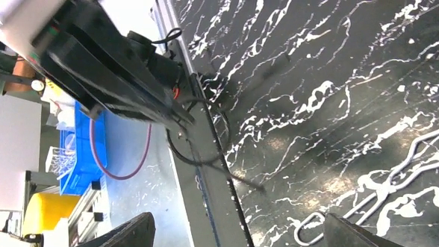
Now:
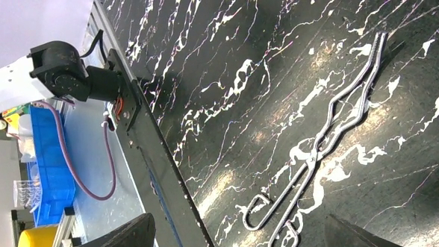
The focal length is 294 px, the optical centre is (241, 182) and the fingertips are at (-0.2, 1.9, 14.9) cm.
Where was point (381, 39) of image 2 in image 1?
out of view
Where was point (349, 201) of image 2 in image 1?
[417, 238]
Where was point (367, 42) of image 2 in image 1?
out of view
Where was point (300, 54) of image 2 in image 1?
[388, 88]
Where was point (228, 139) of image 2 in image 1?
[292, 152]
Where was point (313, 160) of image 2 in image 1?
[384, 192]
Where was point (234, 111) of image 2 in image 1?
[304, 127]
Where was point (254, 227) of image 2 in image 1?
[306, 242]
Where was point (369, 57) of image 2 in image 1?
out of view
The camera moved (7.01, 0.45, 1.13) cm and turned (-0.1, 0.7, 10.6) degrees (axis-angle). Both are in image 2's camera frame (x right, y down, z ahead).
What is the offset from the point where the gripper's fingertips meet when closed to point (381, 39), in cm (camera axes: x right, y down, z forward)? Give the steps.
In image 1: out of view, so can't triangulate
Depth by eye ≈ 22.6 cm
Right of the camera ≈ 10.9 cm
Down from the camera ≈ -11.1 cm
From the fingertips = (right, down, depth) − fingertips = (10.9, -11.1, 22.6) − (-0.2, 1.9, 14.9) = (11.1, -13.0, 7.7) cm
Would closing now pinch that exact spot? no
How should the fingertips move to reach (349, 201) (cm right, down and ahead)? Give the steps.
In image 1: (417, 238)
Lens distortion: small
With the camera's turn undone = (417, 238) rotated by (0.1, -0.7, -10.6) degrees = (419, 204)
Parallax in x = 419 − 349 = 70 px
Pixels from centre = 419 − 241 = 178 px
Depth = (focal length × move right − pixels from centre × move ahead) / parallax = (294 × 7.01 − 178 × 1.13) / 70 = (2060.94 − 201.14) / 70 = 1859.8 / 70 = 26.6 cm
Right of the camera = (x − centre x) × depth / focal length = (349 − 241) × 26.6 / 294 = 9.8 cm
Down from the camera = (y − centre y) × depth / focal length = (201 − 182) × 26.6 / 294 = 1.7 cm
From the fingertips = (right, down, depth) − fingertips = (9.8, 1.7, 26.6) − (-0.2, 1.9, 14.9) = (10.0, -0.2, 11.7) cm
Would closing now pinch that exact spot? no
